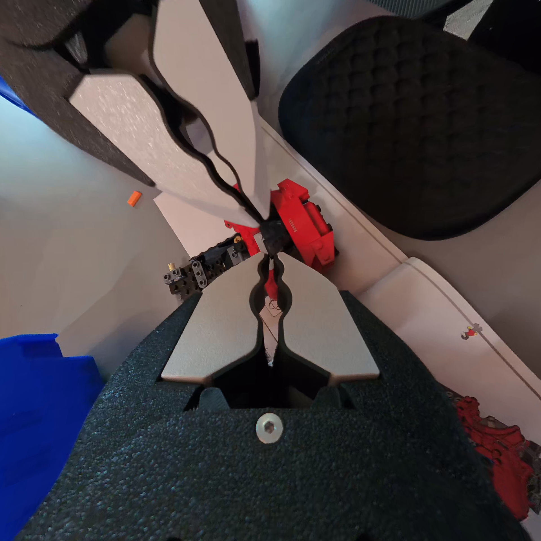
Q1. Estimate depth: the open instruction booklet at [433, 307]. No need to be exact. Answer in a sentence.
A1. In camera coordinates, the open instruction booklet at [433, 307] has a depth of 13 cm.

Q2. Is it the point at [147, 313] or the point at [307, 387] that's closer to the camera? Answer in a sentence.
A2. Comparing how far the point at [147, 313] and the point at [307, 387] are from the camera, the nearer is the point at [307, 387].

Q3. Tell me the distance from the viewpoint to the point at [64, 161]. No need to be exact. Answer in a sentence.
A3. The distance between the lens and the point at [64, 161] is 27 cm.

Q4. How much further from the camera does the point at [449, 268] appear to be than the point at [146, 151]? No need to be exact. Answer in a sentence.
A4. Subtracting the depth of the point at [146, 151] from that of the point at [449, 268] gives 4 cm.

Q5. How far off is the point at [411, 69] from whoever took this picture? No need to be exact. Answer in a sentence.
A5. Measured from the camera, the point at [411, 69] is 16 cm away.

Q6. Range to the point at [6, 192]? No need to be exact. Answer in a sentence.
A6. The range from the camera to the point at [6, 192] is 29 cm.

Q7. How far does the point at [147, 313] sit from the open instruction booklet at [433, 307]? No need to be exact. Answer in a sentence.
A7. The direct distance between the open instruction booklet at [433, 307] and the point at [147, 313] works out to 21 cm.

